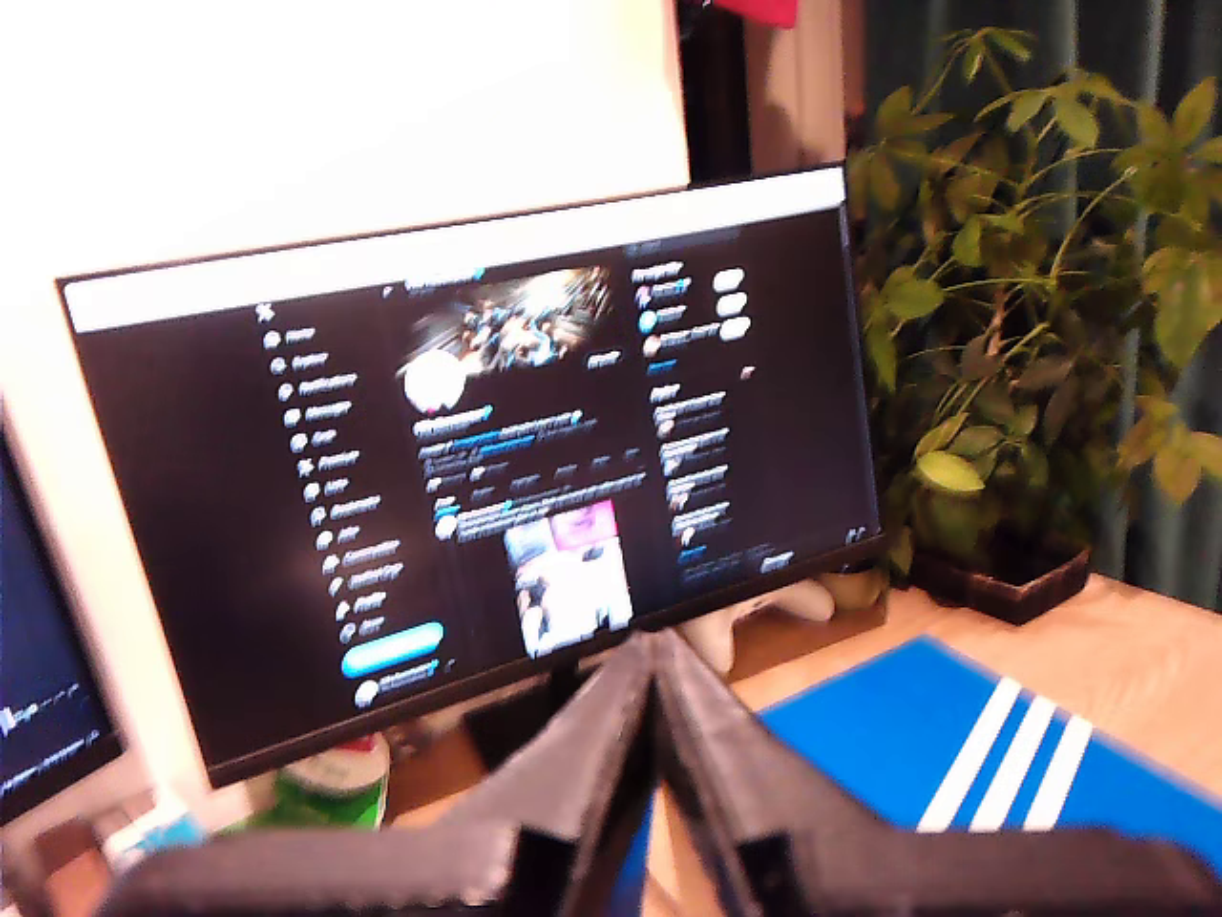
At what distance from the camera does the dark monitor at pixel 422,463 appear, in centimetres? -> Somewhere near 58.5 cm.
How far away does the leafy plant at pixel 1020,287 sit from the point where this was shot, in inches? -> 31.4 in, roughly.
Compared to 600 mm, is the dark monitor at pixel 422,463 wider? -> No.
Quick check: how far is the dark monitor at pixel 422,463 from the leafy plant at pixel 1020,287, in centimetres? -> About 56.6 cm apart.
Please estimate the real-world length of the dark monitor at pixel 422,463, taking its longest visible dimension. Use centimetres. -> Best guess, 54.1 cm.
